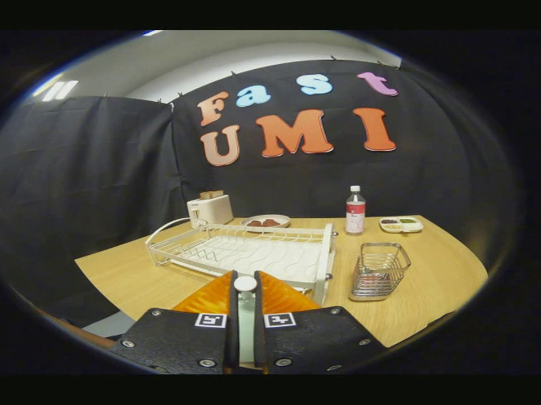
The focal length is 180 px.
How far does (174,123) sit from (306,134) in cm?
89.9

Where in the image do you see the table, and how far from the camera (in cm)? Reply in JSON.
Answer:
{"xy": [145, 275], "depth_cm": 35.2}

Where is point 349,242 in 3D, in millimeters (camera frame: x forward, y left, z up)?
(508, -240, -132)

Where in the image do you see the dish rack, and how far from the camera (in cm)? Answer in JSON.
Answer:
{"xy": [243, 253], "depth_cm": 46.6}

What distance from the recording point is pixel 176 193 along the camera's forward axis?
1.048 meters

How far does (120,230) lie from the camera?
0.795 m

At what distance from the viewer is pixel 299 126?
0.767m

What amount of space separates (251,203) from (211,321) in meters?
0.852

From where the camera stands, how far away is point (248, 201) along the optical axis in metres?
0.915

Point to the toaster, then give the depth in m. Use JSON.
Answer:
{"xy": [211, 209], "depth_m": 0.692}

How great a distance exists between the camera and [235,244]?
540 millimetres

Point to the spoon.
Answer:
(244, 306)

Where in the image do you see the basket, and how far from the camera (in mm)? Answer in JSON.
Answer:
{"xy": [378, 271], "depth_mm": 225}

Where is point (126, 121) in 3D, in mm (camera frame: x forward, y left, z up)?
(775, 857, 604)

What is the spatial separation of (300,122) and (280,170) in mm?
278

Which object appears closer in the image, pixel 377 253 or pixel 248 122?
pixel 377 253

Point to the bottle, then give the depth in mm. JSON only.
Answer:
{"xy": [354, 211], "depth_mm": 524}

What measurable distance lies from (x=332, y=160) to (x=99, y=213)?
120.9 cm

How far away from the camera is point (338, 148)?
728 mm

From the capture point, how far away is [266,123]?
81.8cm

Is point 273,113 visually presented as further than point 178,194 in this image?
No

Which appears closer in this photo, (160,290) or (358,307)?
(358,307)

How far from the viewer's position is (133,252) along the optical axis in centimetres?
50.3
